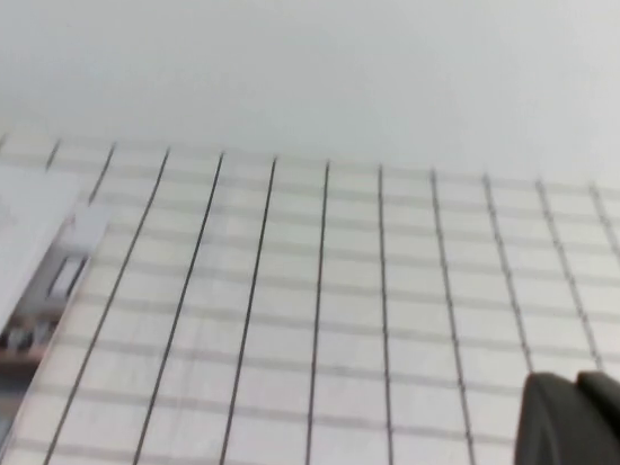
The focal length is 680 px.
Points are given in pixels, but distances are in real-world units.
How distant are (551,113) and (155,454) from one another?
406mm

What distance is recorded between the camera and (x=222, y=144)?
602mm

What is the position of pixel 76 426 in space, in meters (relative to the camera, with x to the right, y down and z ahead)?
(-0.137, 0.114, 0.400)

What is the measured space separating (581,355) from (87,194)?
0.390 meters

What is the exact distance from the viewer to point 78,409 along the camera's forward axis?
1.339 ft

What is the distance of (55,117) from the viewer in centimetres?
58.2

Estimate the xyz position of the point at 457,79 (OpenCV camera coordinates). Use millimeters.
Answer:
(117, -122, 549)

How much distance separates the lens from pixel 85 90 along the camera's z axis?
22.08 inches

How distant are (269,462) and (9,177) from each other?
1.006 feet

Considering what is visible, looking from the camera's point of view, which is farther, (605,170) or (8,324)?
(605,170)

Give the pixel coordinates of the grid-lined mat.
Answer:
[324,328]

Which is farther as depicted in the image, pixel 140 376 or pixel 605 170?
pixel 605 170

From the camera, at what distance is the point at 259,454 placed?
0.398 metres

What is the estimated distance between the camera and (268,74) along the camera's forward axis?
54.9cm

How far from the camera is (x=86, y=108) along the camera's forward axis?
573 mm

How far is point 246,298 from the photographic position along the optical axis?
1.596 ft

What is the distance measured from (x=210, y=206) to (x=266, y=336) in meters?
0.140
